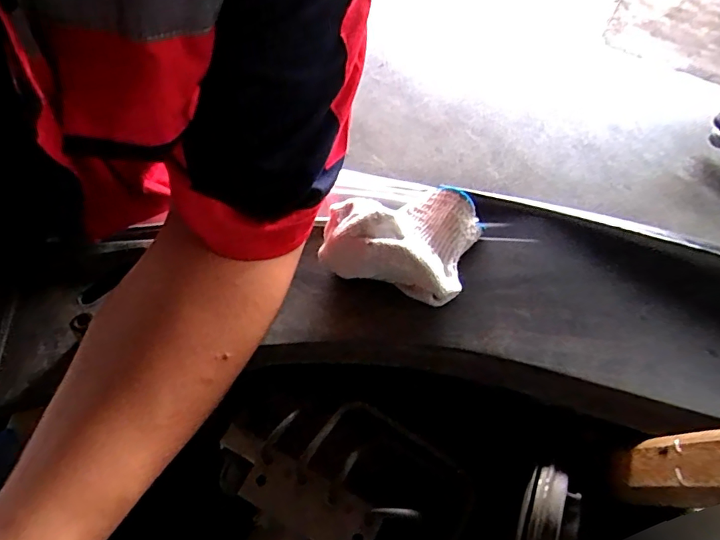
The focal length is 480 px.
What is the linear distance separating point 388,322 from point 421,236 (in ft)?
0.212

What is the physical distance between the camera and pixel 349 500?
0.312 m

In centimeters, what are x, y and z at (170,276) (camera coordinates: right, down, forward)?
(-10.7, 0.4, 27.4)

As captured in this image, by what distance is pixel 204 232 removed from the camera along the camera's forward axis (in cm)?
27.3

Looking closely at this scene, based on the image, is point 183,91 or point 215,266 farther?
point 215,266

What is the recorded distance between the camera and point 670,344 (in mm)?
293

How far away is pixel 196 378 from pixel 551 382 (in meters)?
0.207

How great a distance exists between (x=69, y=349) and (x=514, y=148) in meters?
1.671

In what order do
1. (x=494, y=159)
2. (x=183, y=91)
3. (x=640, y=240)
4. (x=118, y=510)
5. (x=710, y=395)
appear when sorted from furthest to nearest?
(x=494, y=159) > (x=640, y=240) > (x=710, y=395) > (x=118, y=510) > (x=183, y=91)

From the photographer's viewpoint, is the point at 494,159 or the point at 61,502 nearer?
the point at 61,502

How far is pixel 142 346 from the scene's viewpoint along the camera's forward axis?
10.22 inches

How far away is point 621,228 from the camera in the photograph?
33.6 centimetres

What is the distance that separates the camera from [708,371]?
280mm

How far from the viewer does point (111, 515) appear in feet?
0.783

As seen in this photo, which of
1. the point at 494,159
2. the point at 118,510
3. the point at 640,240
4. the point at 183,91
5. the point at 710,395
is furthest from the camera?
the point at 494,159

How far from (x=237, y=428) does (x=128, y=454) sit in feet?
0.373

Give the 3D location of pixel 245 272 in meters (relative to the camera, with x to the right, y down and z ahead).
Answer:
(-0.065, 0.001, 0.276)

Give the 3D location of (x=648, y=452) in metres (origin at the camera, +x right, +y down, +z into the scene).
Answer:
(0.153, 0.097, 0.258)

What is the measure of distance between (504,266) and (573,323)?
0.058 meters

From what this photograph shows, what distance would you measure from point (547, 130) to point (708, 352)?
70.33 inches

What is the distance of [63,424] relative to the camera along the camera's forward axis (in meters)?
0.248

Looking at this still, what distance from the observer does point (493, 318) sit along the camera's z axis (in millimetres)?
319

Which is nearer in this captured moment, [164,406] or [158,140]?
[158,140]
